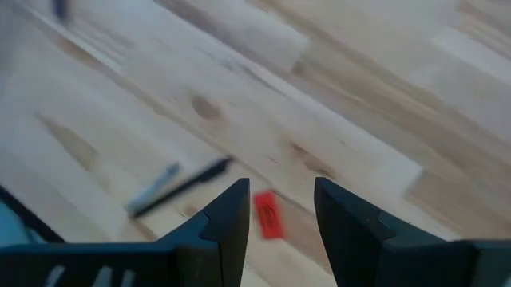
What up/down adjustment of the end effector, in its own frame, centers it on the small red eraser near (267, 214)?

0.102 metres down

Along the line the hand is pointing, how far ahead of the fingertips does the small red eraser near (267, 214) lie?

about 0.122 metres

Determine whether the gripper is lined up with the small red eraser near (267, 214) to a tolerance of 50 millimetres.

nope

